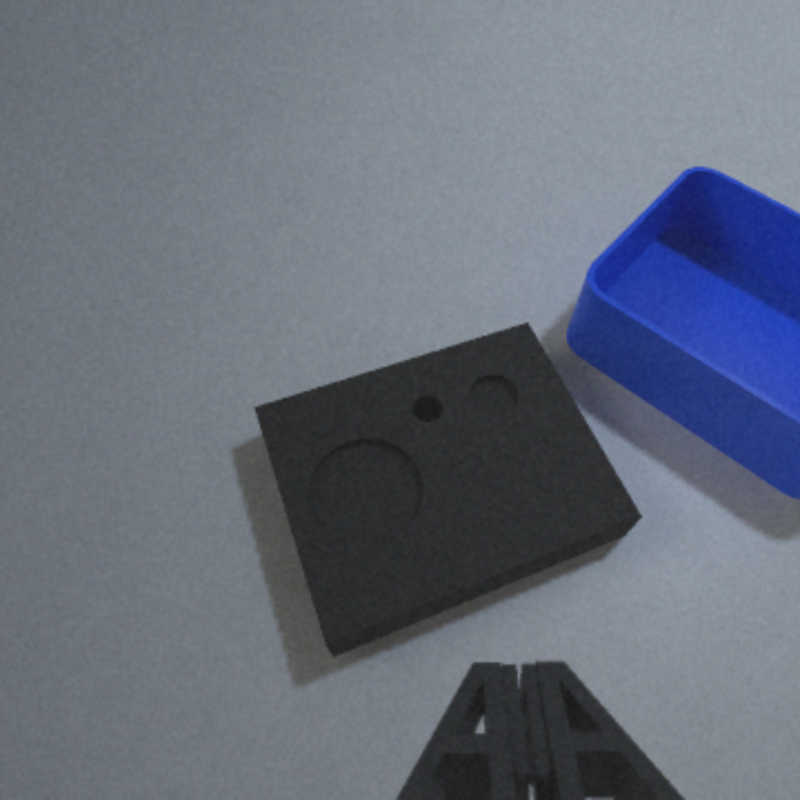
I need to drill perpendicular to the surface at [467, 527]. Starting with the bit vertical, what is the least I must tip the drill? approx. 0°
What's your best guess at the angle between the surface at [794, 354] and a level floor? approx. 0°
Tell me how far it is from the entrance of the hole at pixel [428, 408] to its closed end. approx. 14 millimetres
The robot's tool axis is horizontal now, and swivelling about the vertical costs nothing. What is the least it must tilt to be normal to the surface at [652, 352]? approx. 0°
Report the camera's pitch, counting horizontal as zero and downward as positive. approx. 59°
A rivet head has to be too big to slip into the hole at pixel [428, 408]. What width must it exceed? approx. 11 millimetres
